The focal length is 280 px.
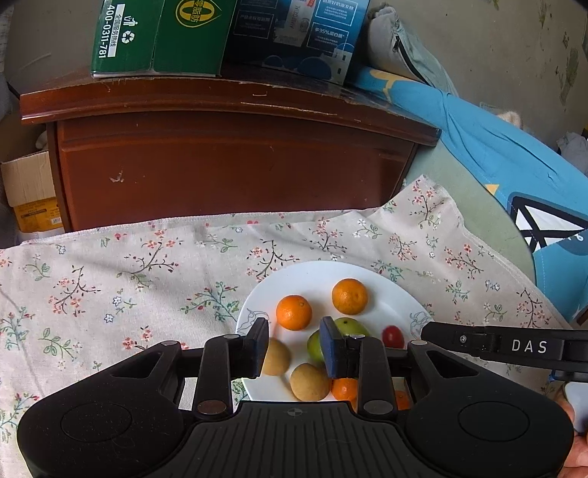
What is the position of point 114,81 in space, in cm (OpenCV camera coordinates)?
(-14.0, -12.6, 16.4)

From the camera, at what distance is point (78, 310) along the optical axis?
0.619 ft

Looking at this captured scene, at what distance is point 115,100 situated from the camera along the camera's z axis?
0.175 m

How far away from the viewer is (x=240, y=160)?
0.918 feet

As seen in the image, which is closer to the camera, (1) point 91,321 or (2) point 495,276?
(1) point 91,321

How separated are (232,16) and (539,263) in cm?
38.7

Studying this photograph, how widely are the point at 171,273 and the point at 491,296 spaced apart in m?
0.368

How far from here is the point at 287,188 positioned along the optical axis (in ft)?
1.086

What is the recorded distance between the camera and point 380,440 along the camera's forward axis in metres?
0.047

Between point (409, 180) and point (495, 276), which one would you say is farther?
point (409, 180)

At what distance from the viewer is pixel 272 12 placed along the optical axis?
372 mm

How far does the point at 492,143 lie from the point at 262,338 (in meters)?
0.348

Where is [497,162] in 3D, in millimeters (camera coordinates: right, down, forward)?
(249, -98, 276)

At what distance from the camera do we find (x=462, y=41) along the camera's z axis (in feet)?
2.204

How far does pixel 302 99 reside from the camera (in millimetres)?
245

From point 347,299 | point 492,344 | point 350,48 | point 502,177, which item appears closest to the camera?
point 492,344

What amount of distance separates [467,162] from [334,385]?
0.317 metres

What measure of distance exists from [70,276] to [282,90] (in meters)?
0.263

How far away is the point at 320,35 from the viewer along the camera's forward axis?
15.59 inches

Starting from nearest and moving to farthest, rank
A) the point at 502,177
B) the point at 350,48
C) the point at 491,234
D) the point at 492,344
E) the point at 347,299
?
the point at 492,344
the point at 347,299
the point at 502,177
the point at 491,234
the point at 350,48

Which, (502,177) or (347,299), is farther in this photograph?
(502,177)

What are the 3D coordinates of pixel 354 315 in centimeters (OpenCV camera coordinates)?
(5.8, 7.3, 26.1)

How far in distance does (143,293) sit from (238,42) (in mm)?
436
